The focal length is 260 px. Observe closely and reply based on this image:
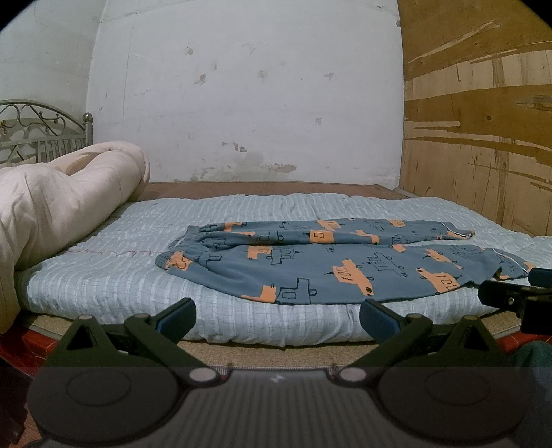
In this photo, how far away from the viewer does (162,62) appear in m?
1.327

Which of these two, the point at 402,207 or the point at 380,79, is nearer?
the point at 402,207

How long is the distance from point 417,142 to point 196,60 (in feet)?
4.998

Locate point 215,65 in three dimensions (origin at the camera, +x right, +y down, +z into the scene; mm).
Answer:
(-434, -1124, 1350)

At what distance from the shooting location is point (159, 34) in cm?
125.7

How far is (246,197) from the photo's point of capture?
863 mm

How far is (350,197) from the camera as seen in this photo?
33.72 inches

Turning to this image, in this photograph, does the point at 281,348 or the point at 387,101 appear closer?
the point at 281,348

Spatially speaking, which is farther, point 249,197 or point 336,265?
point 249,197

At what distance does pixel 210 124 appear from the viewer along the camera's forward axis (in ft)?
4.863

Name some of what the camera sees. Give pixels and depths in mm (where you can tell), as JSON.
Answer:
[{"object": "rolled cream duvet", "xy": [51, 206]}, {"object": "pants", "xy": [311, 265], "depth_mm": 312}]

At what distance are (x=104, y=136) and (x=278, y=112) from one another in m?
1.331

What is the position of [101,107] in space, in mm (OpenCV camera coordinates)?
(-1394, -1010, 1415)

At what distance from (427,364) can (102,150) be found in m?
1.169

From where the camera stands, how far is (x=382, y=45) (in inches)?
52.43

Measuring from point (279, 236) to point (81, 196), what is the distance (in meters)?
0.472

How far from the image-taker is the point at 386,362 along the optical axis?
0.064 meters

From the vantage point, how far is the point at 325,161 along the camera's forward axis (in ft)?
5.161
